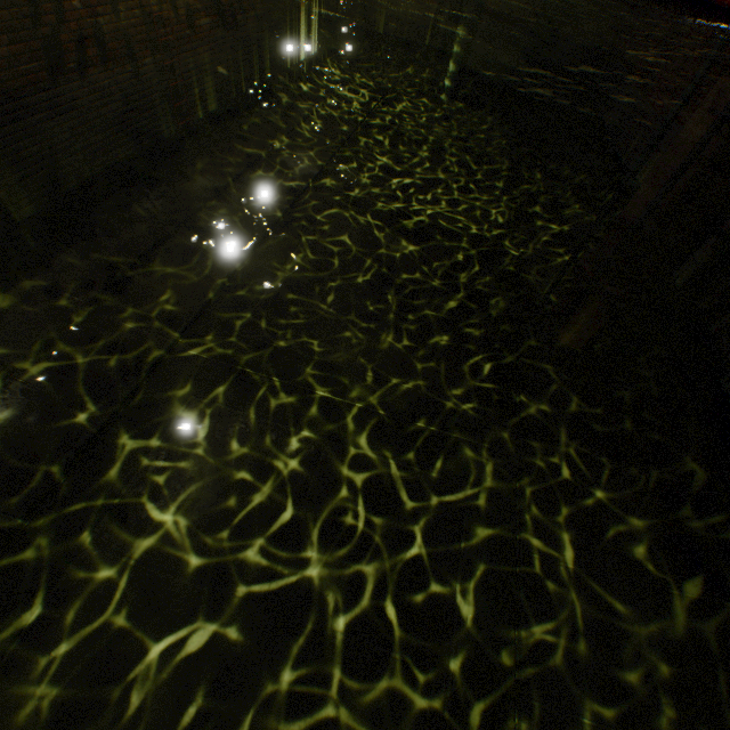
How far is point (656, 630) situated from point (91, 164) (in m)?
9.38

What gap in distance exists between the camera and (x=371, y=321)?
20.9 ft

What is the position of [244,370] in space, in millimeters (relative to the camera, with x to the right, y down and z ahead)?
(-1696, 72, 5145)

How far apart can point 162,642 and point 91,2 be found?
26.1 ft

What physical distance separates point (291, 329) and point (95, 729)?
4746 mm

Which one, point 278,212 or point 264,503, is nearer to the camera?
point 264,503

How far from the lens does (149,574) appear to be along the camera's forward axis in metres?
3.68

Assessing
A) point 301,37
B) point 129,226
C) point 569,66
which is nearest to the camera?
point 129,226

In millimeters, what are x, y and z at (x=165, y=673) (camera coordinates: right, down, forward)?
(-1774, 2751, 3254)

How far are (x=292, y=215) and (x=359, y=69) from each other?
11.3 m

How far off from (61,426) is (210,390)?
161cm

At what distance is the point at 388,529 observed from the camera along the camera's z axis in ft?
14.0

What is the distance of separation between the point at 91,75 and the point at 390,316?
18.7ft

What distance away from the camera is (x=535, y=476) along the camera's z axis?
465 cm

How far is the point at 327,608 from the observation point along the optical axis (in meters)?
3.72

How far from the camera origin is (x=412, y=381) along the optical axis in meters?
5.57

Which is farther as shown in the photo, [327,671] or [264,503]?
[264,503]

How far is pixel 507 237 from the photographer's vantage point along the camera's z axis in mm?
8414

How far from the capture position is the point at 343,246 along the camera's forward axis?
7.58 metres

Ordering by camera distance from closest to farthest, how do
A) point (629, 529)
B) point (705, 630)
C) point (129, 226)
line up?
point (705, 630) → point (629, 529) → point (129, 226)

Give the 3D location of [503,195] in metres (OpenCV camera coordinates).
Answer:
(3.70, -4.52, 9.74)

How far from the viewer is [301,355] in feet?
18.1

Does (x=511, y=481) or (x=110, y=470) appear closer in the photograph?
(x=110, y=470)
